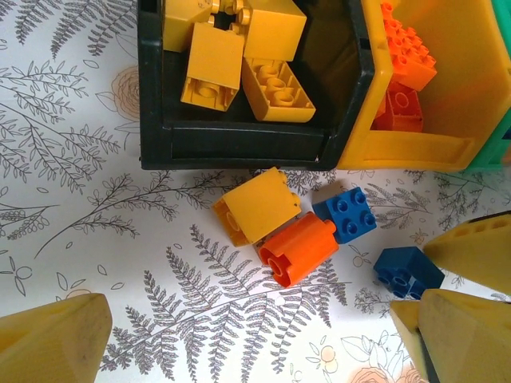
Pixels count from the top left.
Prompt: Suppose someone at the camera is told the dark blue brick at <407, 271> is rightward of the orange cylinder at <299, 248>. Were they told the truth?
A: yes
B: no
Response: A

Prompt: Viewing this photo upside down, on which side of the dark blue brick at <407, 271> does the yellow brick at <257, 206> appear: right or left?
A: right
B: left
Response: A

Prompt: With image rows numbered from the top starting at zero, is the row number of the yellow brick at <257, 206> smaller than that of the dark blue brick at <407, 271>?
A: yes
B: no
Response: A

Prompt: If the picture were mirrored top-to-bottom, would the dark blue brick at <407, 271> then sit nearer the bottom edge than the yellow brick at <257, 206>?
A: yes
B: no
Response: B

